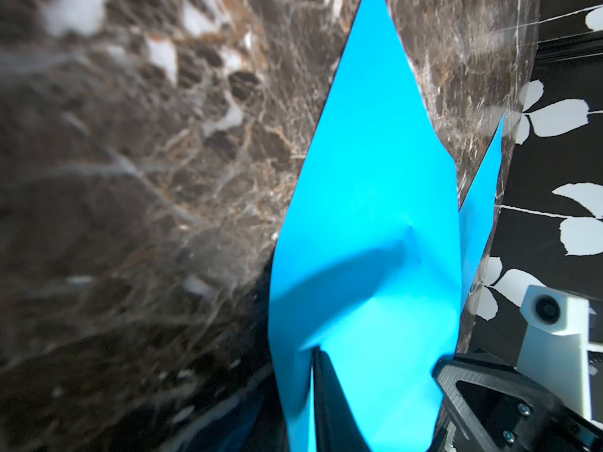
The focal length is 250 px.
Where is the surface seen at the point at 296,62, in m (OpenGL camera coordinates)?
(-0.002, 0.046, -0.074)

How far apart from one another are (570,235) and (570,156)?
0.16 metres

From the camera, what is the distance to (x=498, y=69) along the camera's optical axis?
0.944 ft

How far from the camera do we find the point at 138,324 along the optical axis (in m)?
0.06

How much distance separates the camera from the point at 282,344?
0.09m

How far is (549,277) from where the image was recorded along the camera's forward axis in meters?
0.54

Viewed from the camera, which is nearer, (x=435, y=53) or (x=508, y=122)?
(x=435, y=53)

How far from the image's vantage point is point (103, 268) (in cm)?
4.9

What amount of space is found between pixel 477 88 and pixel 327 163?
0.774 ft

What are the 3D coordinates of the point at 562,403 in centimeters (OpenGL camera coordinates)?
(16.7, -10.6, -16.6)

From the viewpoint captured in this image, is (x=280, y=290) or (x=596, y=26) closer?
(x=280, y=290)

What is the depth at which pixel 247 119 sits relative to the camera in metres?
0.07

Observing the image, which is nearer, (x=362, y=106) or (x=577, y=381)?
(x=362, y=106)

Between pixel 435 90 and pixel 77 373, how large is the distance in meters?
0.20

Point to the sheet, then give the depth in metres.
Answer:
[368, 195], 0.107 metres

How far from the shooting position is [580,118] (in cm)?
53.3

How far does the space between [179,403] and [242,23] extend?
0.301 ft

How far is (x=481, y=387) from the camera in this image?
0.18 m
